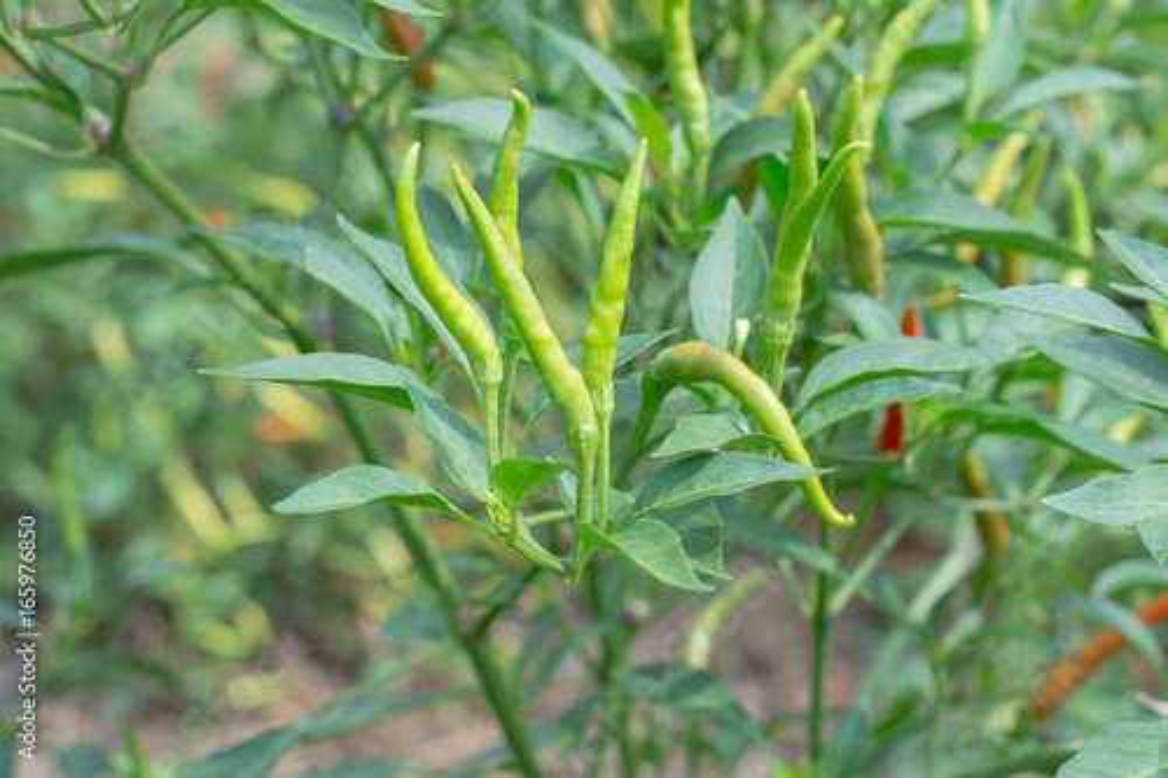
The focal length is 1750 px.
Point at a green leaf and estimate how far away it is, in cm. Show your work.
Location: (335, 374)
Edge pixels: (202, 370), (430, 391)
Apparent size = √((430 - 202)² + (391 - 370)²) = 229 px
Physical size ≈ 4.4 cm
Depth = focal length × physical size / apparent size = 1750 × 4.4 / 229 = 33.6 cm
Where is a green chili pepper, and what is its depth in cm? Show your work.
Location: (608, 321)
Edge pixels: (599, 522), (641, 143)
Apparent size = √((641 - 599)² + (522 - 143)²) = 381 px
Physical size ≈ 7.0 cm
Depth = focal length × physical size / apparent size = 1750 × 7.0 / 381 = 32.2 cm
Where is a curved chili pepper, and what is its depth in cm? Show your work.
Location: (795, 241)
Edge pixels: (772, 386), (804, 92)
Apparent size = √((804 - 772)² + (386 - 92)²) = 296 px
Physical size ≈ 5.9 cm
Depth = focal length × physical size / apparent size = 1750 × 5.9 / 296 = 34.9 cm
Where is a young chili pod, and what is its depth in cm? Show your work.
Location: (433, 274)
Edge pixels: (398, 174), (477, 360)
Apparent size = √((477 - 398)² + (360 - 174)²) = 202 px
Physical size ≈ 3.8 cm
Depth = focal length × physical size / apparent size = 1750 × 3.8 / 202 = 32.9 cm
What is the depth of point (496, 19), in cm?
51.6
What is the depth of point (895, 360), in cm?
36.3
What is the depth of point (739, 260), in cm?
39.5
